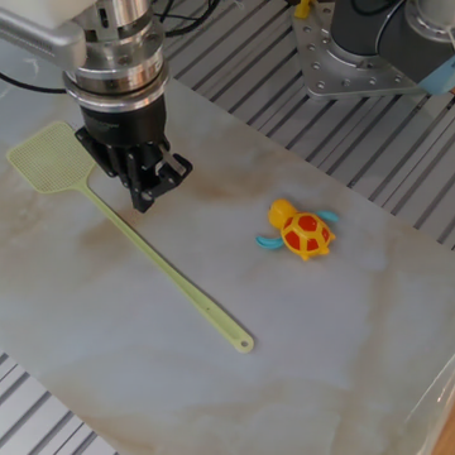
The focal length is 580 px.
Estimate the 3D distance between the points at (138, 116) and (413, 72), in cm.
55.7
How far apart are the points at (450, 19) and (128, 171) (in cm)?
50.9
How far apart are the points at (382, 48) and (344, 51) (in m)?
0.091
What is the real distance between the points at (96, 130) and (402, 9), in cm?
58.3
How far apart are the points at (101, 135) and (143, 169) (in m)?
0.067
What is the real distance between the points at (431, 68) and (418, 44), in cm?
4.2
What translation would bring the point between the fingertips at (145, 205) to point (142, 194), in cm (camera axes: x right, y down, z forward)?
0.3, -1.0, -4.0
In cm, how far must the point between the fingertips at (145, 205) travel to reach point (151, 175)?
5.1
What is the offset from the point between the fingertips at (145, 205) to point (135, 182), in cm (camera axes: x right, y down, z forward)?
-0.2, -2.1, -5.0
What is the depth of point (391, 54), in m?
0.916
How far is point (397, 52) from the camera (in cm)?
90.2
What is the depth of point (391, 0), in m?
0.893
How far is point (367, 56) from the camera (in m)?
0.990
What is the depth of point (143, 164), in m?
0.556
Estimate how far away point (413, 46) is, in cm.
86.4
